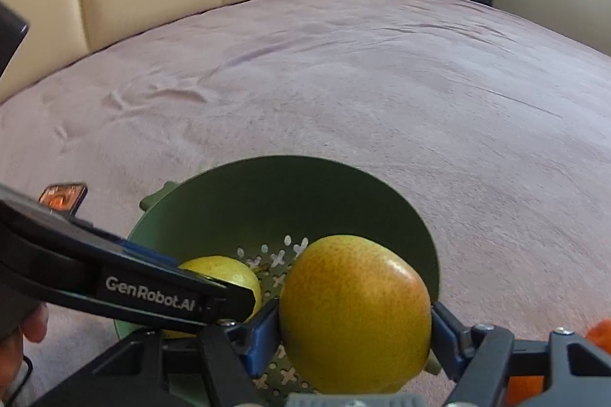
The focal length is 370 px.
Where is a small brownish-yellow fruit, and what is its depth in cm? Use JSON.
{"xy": [355, 305], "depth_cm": 10.8}
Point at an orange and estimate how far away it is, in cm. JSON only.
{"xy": [610, 334], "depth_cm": 22.6}
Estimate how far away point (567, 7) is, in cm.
159.3
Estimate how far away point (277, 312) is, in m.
0.12
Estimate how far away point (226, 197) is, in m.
0.27
